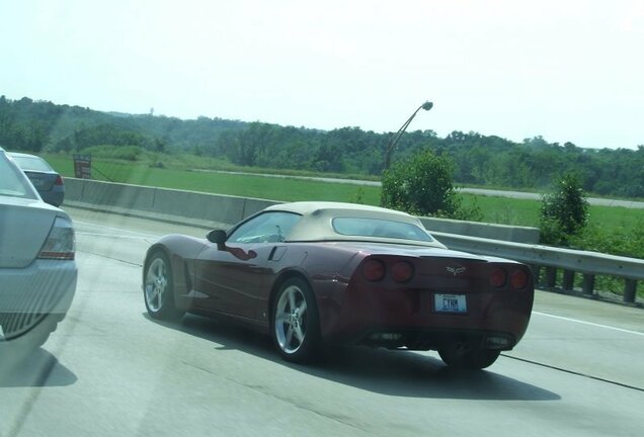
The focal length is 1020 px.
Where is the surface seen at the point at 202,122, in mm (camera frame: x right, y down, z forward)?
(-8640, -6890, 73438)

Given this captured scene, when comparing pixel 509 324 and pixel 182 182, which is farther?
pixel 182 182

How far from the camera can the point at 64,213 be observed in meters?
7.50

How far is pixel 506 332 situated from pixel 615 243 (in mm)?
12697

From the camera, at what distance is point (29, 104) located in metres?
49.1

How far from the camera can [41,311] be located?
285 inches

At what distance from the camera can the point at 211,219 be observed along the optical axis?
25.9 meters

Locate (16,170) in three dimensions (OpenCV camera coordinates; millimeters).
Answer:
(-2399, -378, 8016)

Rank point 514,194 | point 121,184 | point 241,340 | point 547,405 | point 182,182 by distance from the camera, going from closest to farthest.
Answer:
point 547,405, point 241,340, point 121,184, point 182,182, point 514,194

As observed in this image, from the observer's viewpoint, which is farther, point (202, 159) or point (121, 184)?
point (202, 159)

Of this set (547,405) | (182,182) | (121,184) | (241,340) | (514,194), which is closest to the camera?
(547,405)

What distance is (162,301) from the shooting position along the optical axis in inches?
386

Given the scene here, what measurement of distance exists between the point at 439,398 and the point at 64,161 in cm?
5093

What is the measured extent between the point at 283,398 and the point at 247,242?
2.40 meters

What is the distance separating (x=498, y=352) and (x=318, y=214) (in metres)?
1.89

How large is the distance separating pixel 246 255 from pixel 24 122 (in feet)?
131

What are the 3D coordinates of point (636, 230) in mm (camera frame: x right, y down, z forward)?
(6768, 251, 21953)

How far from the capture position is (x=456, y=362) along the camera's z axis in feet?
28.5

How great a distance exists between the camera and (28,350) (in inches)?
308

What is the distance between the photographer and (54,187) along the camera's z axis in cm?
2289

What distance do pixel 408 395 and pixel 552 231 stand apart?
53.4 ft

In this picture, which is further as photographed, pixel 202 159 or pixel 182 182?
pixel 202 159

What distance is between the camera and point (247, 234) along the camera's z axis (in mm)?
9141
